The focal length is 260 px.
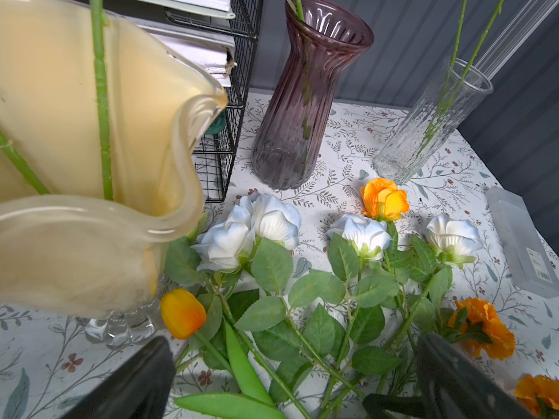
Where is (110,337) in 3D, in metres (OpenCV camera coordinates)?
(-0.157, 0.112, 0.249)

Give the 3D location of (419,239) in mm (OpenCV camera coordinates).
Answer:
(226, 45, 401)

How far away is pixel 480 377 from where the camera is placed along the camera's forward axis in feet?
0.230

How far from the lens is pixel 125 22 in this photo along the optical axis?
130 millimetres

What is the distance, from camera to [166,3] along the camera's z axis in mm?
183

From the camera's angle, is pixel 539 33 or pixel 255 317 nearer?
pixel 255 317

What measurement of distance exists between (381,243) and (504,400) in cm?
27.9

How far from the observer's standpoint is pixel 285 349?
10.88 inches

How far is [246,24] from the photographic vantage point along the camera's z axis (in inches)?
8.22

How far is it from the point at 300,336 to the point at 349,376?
71 mm

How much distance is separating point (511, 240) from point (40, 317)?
67.9 centimetres

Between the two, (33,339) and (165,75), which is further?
(33,339)

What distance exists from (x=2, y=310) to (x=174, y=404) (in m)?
0.174

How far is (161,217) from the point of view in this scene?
0.288 ft

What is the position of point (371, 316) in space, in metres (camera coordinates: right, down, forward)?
(0.113, 0.123, 0.310)

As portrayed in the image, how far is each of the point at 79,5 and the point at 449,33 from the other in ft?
2.268

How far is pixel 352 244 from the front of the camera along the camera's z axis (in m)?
0.332

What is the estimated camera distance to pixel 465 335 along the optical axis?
317 mm

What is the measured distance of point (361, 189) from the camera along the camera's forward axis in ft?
1.418

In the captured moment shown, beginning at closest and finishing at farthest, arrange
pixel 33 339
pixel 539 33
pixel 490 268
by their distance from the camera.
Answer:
pixel 33 339, pixel 490 268, pixel 539 33

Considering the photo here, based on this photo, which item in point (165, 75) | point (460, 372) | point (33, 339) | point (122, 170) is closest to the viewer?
point (460, 372)

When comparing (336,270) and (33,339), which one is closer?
(33,339)

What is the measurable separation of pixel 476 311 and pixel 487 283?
0.128 meters
